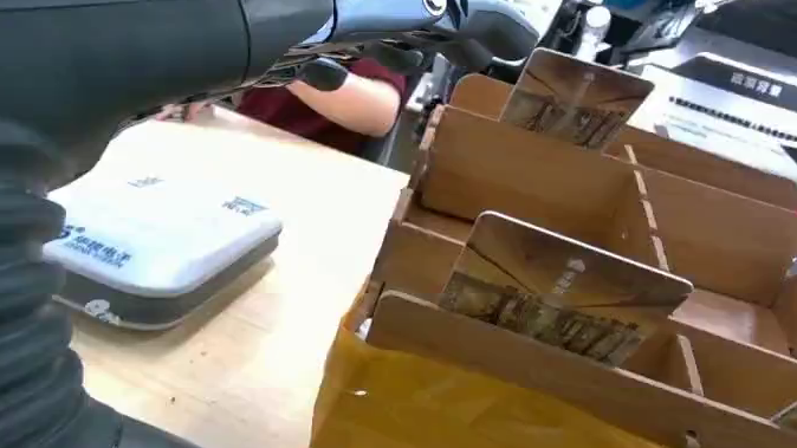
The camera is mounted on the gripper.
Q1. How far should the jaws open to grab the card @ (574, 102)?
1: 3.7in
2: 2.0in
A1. 2: 2.0in

